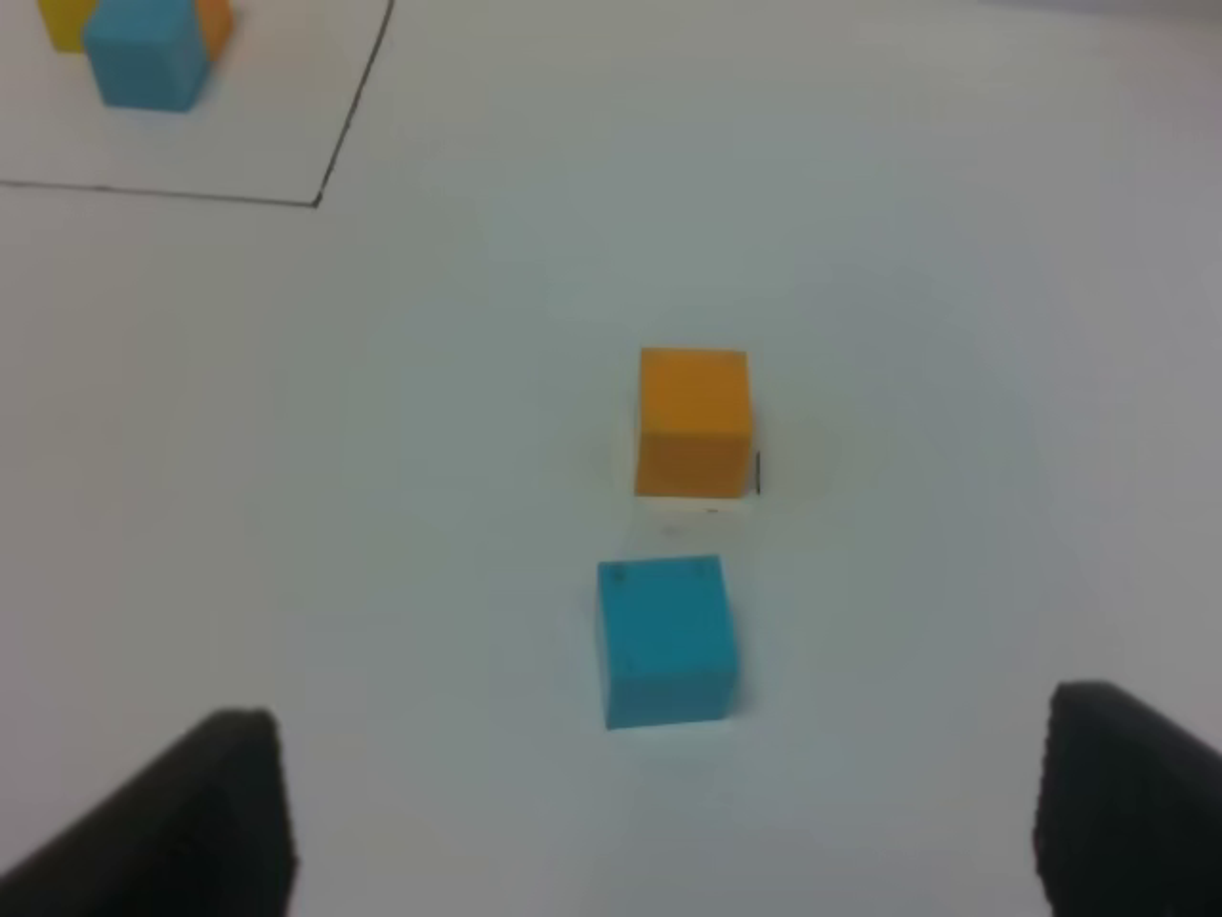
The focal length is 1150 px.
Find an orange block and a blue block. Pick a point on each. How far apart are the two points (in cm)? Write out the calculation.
Orange block: at (694, 449), depth ≈ 41.3 cm
Blue block: at (663, 610), depth ≈ 36.4 cm
Gap in the image plane ≈ 5.3 cm
Depth gap = 41.3 - 36.4 = 4.9 cm
Straight-line distance = √(gap in the image plane² + depth gap²) = √(5.3² + 4.9²) = 7.2 cm
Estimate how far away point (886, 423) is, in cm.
46.3
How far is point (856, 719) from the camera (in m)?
0.38
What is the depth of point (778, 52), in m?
0.63
